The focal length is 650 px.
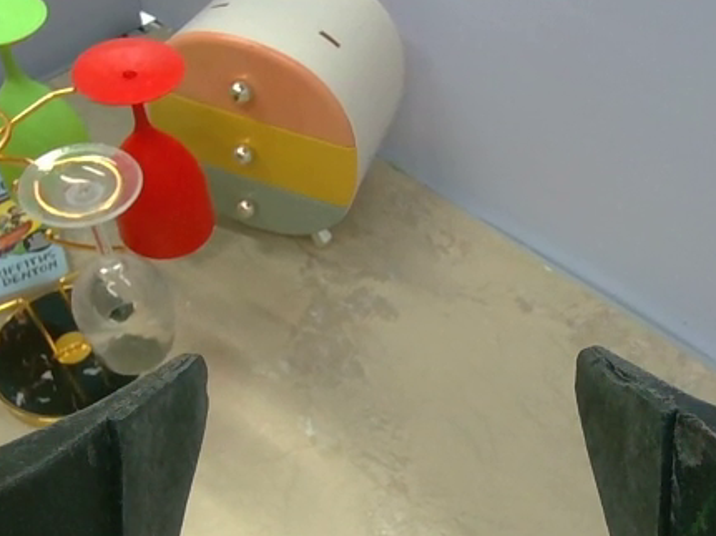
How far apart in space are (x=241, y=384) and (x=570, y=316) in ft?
1.240

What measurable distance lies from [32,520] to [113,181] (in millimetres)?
349

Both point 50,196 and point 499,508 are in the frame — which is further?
point 499,508

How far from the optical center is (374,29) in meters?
0.677

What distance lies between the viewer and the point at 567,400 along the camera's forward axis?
0.673 m

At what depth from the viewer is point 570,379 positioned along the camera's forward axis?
69.0cm

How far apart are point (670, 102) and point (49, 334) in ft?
2.108

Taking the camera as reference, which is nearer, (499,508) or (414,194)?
(499,508)

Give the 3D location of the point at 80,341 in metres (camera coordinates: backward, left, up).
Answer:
(-0.653, 0.272, -0.072)

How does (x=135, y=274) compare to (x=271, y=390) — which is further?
(x=271, y=390)

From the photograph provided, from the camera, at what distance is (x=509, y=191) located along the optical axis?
31.21 inches

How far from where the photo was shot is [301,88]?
1.962 ft

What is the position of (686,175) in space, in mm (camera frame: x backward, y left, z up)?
(-635, -329, 93)

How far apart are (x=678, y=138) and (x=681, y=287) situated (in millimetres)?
184

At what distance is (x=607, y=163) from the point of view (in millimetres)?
685

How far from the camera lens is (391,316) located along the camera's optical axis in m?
0.726

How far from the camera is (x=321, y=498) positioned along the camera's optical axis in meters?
0.594

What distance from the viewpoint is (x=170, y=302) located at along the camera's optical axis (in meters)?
0.502

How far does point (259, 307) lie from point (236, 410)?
0.408ft

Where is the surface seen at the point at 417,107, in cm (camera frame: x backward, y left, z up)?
(-80.9, -7.4, 19.8)

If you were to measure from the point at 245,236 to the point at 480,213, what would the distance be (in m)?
0.296

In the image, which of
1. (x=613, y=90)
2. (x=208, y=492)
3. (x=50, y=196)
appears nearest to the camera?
(x=50, y=196)

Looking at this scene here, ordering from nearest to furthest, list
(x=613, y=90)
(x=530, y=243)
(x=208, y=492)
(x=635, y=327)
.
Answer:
1. (x=208, y=492)
2. (x=613, y=90)
3. (x=635, y=327)
4. (x=530, y=243)
